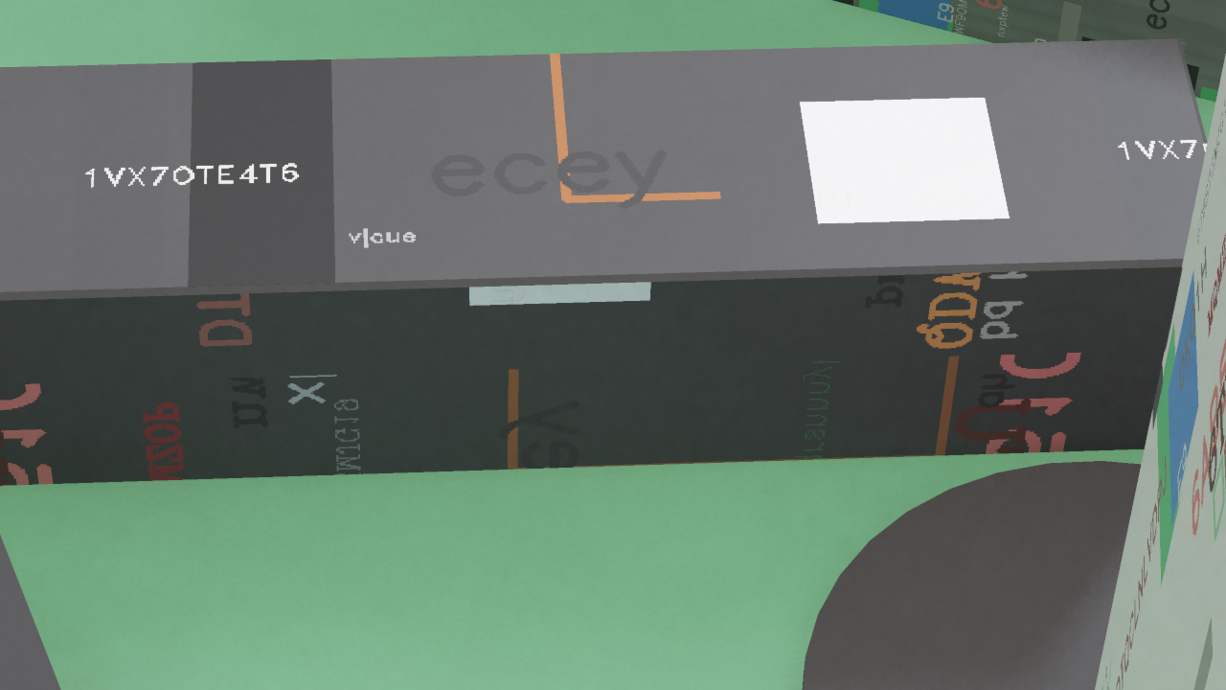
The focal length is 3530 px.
- Looking at this photo, what's the depth of the point at <134, 334> (cm)?
= 48.0
- How far off is the point at <968, 366> from whoever took this picture (cm)?
= 49.6
- I want to know how far the point at <55, 161> is from the camera. I need it in cm.
= 49.1
- What depth would a depth sensor at the camera report for the point at <505, 219> (cm)?
= 48.6
- how far away is the point at <183, 436> from the camera in this shot
I need it in cm.
= 49.6
- Distance of the point at <929, 20> from the lens (cm)?
= 57.3
- Along the viewing direction, how far away is the point at <1188, 88> (cm)?
= 50.8
